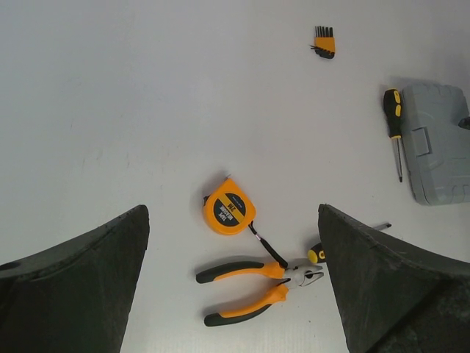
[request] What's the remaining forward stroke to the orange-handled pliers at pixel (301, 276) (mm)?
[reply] roughly 53 millimetres
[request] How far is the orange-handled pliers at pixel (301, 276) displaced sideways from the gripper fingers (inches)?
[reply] right by 3.3 inches
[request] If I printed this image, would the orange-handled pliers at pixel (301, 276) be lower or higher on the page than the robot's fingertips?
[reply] lower
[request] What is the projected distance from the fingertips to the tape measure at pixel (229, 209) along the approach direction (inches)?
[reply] roughly 4.4 inches
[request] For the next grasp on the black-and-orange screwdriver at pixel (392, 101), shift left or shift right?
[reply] right
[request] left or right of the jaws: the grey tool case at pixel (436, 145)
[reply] right
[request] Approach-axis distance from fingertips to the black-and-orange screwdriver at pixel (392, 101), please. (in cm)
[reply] roughly 31.1 centimetres
